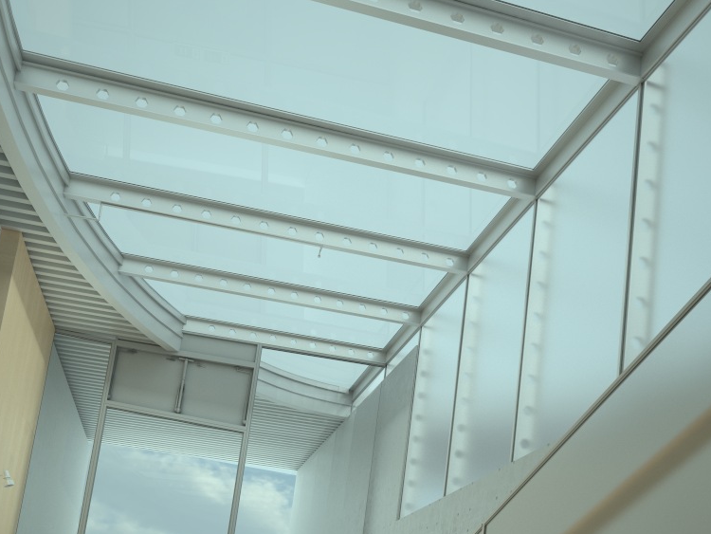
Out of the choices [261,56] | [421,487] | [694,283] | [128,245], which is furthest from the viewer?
[128,245]

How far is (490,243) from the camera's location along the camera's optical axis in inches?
356

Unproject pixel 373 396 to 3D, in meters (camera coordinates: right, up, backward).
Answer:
(0.27, -1.89, -12.37)

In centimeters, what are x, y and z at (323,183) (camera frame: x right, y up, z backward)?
(-31, 76, -863)

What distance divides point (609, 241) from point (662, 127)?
0.80 m

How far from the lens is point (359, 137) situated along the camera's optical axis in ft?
25.8

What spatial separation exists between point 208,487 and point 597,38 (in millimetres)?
7510

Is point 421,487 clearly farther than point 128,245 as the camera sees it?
No

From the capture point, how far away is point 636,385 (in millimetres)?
2297

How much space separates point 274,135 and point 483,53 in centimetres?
189

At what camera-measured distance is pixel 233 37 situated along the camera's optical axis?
693cm

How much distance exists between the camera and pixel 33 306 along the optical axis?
10006mm

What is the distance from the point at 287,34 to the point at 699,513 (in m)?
5.63

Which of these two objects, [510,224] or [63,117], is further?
[510,224]

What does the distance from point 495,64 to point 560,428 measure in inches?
110

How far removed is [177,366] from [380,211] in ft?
14.6

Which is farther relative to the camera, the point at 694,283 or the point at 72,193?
the point at 72,193

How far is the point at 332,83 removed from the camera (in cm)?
730

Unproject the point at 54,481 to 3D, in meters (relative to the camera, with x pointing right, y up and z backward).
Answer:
(-4.09, -2.78, -10.72)

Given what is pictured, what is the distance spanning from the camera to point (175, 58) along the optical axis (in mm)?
7197

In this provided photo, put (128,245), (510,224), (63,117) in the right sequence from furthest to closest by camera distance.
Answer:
1. (128,245)
2. (510,224)
3. (63,117)

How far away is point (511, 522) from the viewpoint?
2.84 m

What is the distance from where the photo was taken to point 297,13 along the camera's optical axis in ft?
21.8
